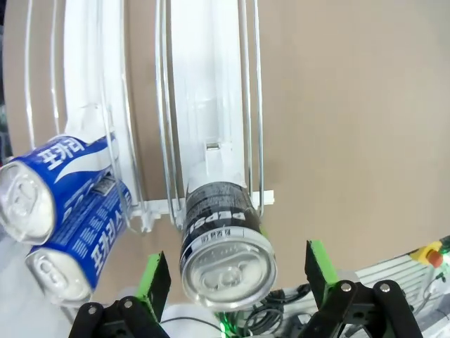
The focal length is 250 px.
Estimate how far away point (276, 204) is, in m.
0.289
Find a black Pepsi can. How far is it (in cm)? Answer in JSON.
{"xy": [219, 223], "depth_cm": 14.0}
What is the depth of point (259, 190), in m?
0.280
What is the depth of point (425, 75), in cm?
25.6
